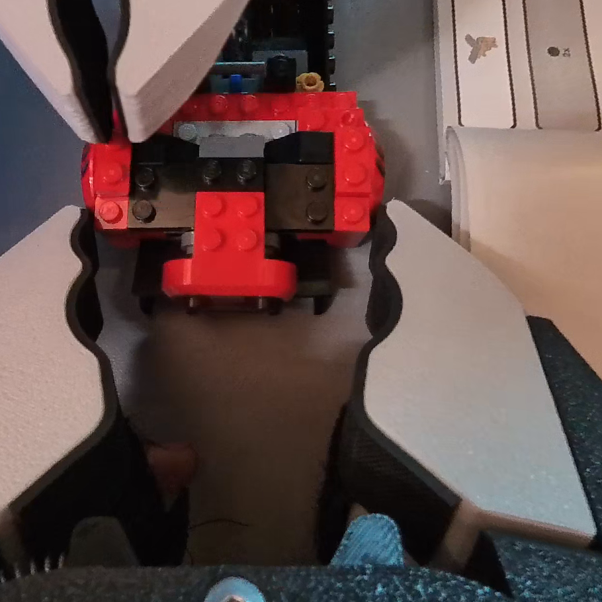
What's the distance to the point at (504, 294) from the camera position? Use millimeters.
100 millimeters or so.

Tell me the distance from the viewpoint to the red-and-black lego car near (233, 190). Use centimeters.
12.0 centimeters from the camera.

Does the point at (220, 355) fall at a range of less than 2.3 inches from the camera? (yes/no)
no

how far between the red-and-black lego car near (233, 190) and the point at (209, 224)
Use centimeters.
Straight line: 1.0 centimeters.

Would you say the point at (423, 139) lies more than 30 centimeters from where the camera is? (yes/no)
no

